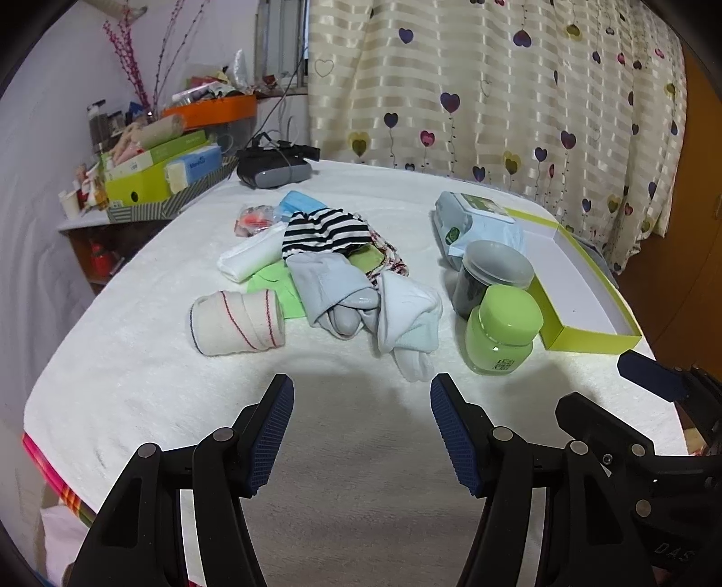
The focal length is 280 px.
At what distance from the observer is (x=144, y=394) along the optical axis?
168 mm

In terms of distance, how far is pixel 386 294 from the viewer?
0.192 m

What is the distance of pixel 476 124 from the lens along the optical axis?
60.1 cm

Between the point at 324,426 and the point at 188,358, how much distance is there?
130 mm

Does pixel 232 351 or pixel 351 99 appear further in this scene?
pixel 351 99

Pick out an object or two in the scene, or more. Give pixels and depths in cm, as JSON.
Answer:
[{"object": "rolled bandage", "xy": [237, 323], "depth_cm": 18.5}, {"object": "white-covered table", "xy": [136, 370], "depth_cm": 18.1}]

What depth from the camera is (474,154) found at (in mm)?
664

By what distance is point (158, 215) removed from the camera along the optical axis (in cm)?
41.3

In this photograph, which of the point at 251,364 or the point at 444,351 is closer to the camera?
the point at 251,364

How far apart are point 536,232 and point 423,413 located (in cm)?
41.4

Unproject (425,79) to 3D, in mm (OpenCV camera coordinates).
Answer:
(182, -633, 568)

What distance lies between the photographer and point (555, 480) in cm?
5.6

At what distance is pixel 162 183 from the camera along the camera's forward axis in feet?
1.448

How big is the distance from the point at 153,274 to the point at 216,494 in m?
0.331

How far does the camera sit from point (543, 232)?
0.413 meters

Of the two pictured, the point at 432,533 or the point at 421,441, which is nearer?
the point at 432,533

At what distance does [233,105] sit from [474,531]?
93.9 cm

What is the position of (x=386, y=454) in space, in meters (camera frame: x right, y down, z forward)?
(0.017, 0.094, 0.160)
